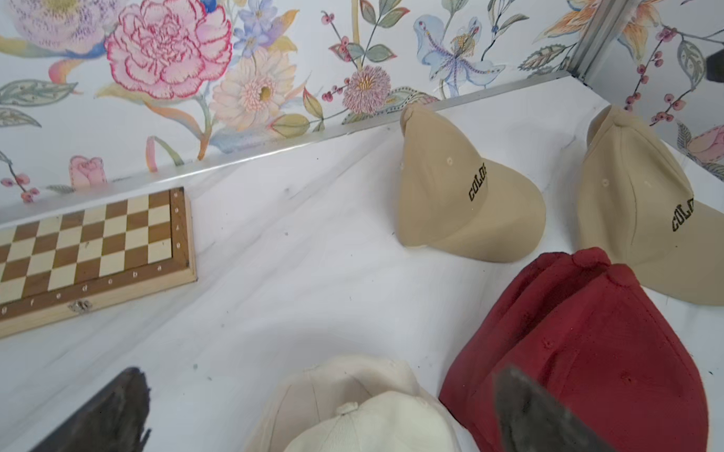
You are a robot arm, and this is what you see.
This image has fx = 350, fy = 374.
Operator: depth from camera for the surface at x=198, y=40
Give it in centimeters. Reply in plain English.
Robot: The surface at x=198, y=40 sits about 40.9cm away.
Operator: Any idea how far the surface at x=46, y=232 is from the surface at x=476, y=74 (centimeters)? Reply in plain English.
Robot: Best guess: 71.7cm.
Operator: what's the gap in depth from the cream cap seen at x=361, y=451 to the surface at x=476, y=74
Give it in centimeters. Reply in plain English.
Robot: 45.7cm more distance.
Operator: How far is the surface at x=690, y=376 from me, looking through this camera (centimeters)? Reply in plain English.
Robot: Roughly 25.9cm from the viewpoint.
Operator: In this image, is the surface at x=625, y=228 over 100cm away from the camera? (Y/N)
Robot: N
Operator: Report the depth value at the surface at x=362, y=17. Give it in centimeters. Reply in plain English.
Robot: Estimated at 49.2cm.
